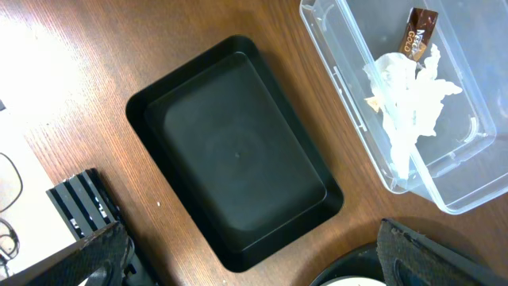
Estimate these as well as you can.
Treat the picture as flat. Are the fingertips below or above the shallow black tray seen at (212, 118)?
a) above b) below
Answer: b
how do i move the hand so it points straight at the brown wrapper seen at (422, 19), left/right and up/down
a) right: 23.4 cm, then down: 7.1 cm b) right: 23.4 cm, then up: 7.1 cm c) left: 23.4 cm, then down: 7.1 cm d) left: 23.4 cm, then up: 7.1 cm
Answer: b
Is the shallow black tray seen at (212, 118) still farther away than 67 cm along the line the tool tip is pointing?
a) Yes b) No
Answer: b
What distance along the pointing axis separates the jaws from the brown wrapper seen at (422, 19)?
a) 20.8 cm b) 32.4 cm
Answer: b
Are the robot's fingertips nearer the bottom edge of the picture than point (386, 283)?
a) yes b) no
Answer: b
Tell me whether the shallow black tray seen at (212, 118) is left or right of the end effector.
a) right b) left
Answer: b
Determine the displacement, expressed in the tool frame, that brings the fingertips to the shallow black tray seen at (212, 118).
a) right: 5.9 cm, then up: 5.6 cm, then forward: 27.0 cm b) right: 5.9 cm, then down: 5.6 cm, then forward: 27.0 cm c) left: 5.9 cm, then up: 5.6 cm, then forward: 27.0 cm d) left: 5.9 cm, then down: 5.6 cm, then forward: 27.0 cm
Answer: d
